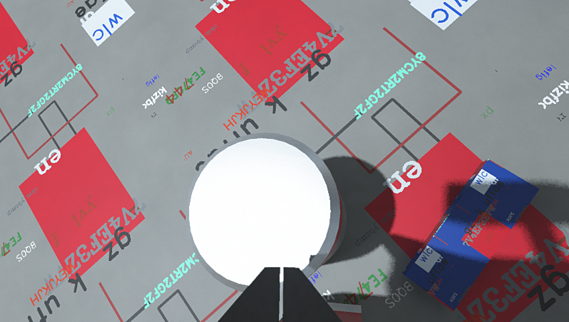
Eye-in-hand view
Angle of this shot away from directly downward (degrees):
17°
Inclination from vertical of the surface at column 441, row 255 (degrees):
90°
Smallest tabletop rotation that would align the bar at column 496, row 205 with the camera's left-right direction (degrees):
52°
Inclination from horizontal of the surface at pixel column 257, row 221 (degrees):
0°
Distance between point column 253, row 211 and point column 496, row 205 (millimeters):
164mm
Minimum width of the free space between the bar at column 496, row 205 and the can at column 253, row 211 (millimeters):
46mm
